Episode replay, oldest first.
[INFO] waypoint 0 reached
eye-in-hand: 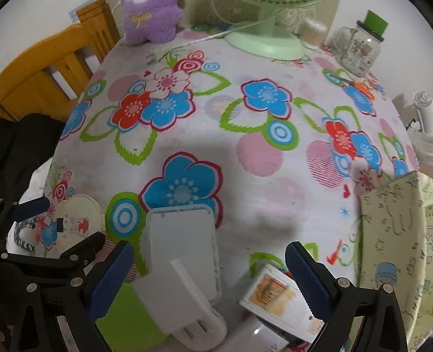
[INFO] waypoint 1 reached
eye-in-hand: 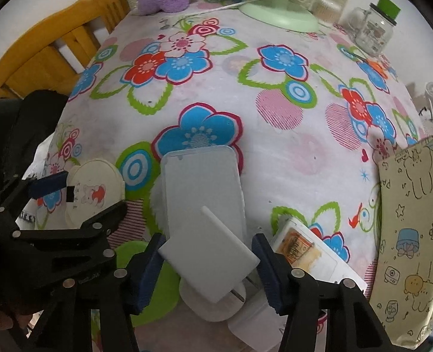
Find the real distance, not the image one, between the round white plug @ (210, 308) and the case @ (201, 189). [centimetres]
Around 9.4 cm, point to point.
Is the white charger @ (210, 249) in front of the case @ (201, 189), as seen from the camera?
yes
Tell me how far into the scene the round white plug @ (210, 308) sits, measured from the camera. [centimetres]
About 11.5 cm from the camera.
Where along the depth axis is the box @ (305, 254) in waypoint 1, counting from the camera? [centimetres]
12.1 cm from the camera.
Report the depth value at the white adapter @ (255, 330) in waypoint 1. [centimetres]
10.1 cm, roughly.
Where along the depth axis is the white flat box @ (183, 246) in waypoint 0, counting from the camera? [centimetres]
The white flat box @ (183, 246) in waypoint 0 sits about 13.6 cm away.
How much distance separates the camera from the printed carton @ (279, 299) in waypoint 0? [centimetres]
It's roughly 12.4 cm from the lens.
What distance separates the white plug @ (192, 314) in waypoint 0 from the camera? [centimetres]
9.5 cm from the camera.
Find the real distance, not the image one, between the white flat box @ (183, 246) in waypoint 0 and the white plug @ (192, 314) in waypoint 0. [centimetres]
It comes to 5.5 cm.
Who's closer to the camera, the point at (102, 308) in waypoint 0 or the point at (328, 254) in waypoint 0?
Pretty sure it's the point at (102, 308) in waypoint 0.
